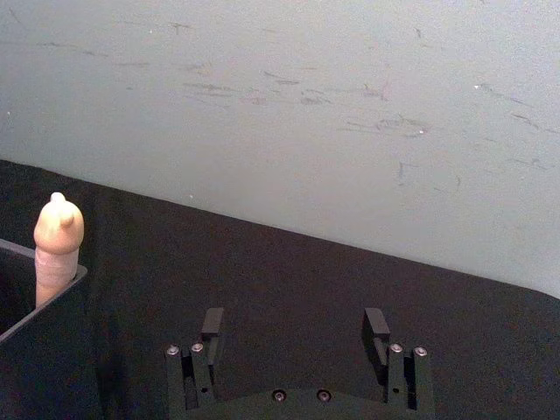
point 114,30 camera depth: 391 millimeters.
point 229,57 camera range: 372 millimeters.
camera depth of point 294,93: 372 millimeters.
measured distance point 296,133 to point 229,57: 109 millimeters.
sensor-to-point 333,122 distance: 375 millimeters.
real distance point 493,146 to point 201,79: 320 millimeters.
